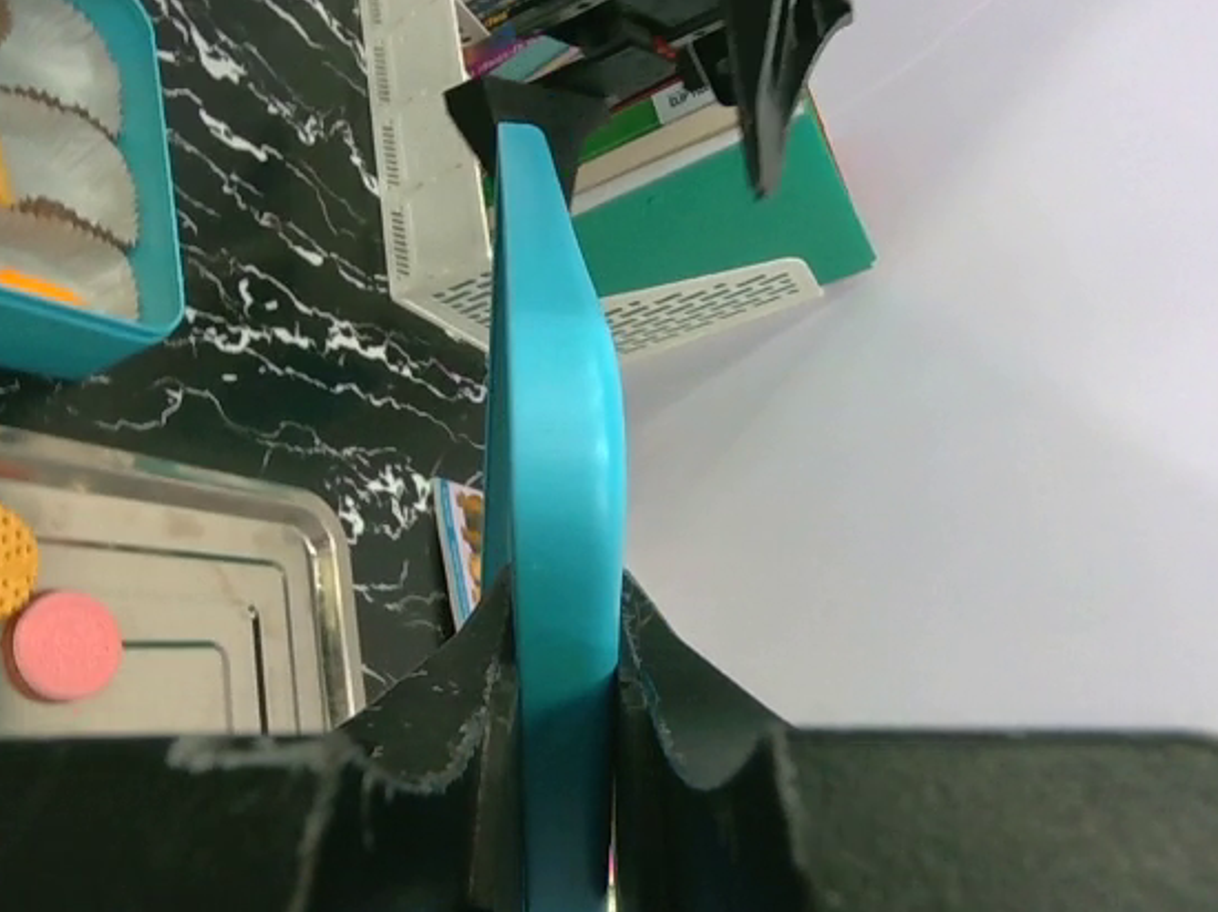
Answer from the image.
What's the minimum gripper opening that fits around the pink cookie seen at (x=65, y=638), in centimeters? 4.4 centimeters
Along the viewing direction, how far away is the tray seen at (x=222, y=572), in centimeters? 43.7 centimeters
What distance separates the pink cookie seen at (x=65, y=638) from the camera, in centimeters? 34.6 centimeters
